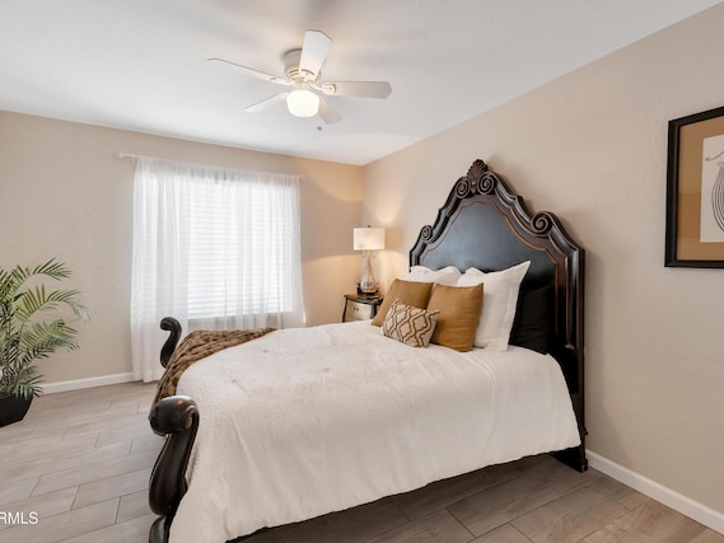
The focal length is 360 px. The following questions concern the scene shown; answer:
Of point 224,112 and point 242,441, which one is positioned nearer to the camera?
point 242,441

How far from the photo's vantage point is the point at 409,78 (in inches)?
95.8

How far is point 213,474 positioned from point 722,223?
2452mm

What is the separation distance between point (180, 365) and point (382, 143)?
292cm

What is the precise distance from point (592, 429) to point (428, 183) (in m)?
2.45

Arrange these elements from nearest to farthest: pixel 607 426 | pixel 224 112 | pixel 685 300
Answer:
pixel 685 300, pixel 607 426, pixel 224 112

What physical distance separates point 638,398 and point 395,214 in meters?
2.78

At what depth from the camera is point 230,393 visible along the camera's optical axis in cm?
151

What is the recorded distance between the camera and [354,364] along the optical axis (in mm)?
1947

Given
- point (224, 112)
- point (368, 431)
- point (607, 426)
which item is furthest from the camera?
point (224, 112)

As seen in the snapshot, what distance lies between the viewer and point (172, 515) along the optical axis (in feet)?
4.07

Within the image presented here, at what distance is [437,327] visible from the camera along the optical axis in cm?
239

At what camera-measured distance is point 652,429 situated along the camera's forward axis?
1990 millimetres

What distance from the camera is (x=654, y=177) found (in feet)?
6.44

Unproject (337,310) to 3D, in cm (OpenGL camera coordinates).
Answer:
(-32, -52, -470)

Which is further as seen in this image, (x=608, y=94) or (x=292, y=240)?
(x=292, y=240)

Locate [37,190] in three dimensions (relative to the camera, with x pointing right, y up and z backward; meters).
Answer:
(-2.91, 0.73, -3.13)

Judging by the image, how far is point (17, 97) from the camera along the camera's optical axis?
2726mm

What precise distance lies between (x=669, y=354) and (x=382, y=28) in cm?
230

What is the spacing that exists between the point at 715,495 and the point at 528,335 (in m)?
1.07

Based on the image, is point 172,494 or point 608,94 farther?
point 608,94

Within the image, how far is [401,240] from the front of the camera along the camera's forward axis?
4055 millimetres

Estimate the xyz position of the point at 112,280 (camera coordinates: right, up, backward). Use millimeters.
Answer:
(-2440, -87, -3432)
